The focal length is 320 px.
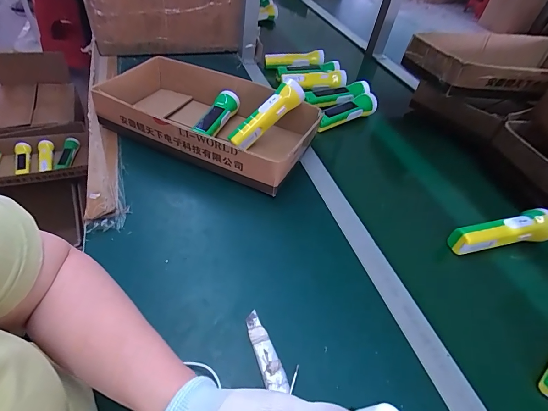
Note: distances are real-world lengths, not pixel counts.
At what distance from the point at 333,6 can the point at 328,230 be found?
5.690ft

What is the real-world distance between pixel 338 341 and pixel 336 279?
0.09 m

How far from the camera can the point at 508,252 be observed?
24.05 inches

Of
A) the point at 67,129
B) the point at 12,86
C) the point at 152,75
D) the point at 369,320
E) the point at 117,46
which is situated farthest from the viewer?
the point at 12,86

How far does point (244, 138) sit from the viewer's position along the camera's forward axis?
620 millimetres

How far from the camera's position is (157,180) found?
1.972ft

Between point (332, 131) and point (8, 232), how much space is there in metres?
0.67

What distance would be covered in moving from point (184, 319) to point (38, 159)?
109.7 centimetres

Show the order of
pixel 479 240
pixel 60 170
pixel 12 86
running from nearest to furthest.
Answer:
pixel 479 240, pixel 60 170, pixel 12 86

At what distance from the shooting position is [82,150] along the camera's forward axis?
3.871ft

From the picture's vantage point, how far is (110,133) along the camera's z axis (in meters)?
0.63

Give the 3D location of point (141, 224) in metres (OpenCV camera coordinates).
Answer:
(-0.213, 0.030, 0.496)

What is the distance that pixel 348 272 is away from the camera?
0.47m

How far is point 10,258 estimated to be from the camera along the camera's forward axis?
233 millimetres

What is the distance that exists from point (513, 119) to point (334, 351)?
652 millimetres

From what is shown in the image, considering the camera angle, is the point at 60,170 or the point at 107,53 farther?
the point at 60,170

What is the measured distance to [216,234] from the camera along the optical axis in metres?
0.50

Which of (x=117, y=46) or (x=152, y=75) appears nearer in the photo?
(x=152, y=75)

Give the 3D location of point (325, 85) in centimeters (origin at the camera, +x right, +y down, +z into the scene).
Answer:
(13.4, -32.2, 88.8)

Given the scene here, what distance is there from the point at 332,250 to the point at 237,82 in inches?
16.45

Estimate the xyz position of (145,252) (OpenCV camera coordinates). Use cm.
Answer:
(-19.4, 7.0, 46.6)

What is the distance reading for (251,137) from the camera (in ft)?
2.04

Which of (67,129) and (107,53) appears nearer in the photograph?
(107,53)
